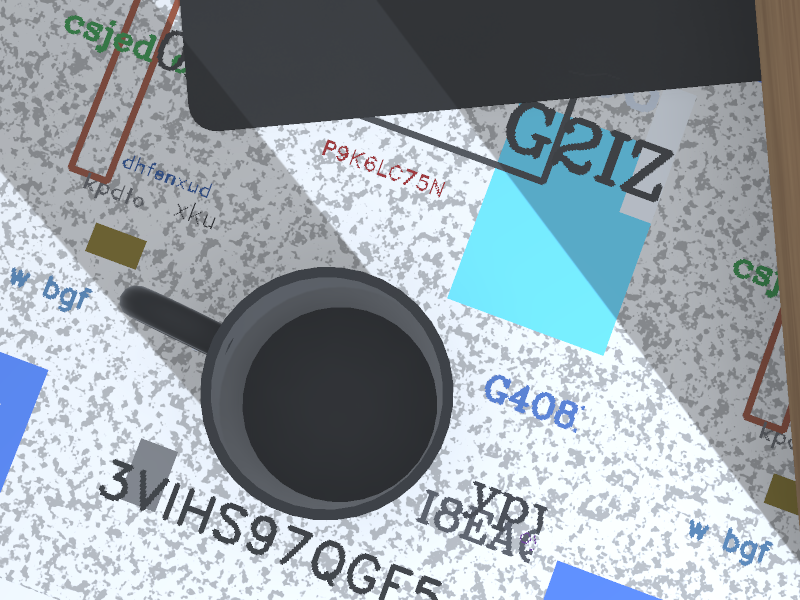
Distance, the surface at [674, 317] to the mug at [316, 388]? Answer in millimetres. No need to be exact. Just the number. 124
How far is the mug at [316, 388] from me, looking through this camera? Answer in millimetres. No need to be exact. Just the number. 548
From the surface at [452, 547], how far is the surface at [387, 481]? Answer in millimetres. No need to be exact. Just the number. 31
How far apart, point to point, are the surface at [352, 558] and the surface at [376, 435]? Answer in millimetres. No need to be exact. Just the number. 42
